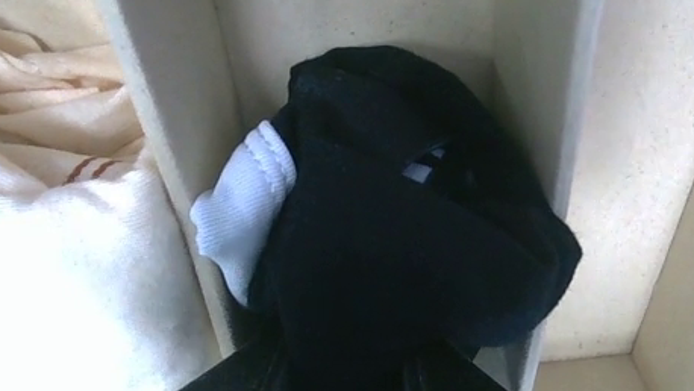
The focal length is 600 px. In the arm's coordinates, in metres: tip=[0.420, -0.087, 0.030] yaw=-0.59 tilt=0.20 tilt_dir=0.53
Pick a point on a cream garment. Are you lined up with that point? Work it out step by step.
Cream garment: at (46, 288)
Spot straight below the gripper: (353, 266)
Error right in the picture ≈ -0.046 m
Error up in the picture ≈ 0.049 m, after correcting for the viewing angle (in raw pixels, the point is below the landing spot)
Picture right, in the arm's axes = (cos(yaw), sin(yaw)) = (cos(-0.59), sin(-0.59)) = (0.831, -0.556)
Picture up, in the arm's axes = (-sin(yaw), cos(yaw)) = (0.556, 0.831)
Move = error right × picture right + error up × picture up = -0.046 × (0.831, -0.556) + 0.049 × (0.556, 0.831) = (-0.011, 0.066) m
Target = tip + move = (0.420, -0.087) + (-0.011, 0.066) = (0.409, -0.021) m
Distance to move = √((-0.011)² + 0.066²) = 0.067 m
Lined up (within 0.02 m)? 0.067 ≥ 0.02, so no
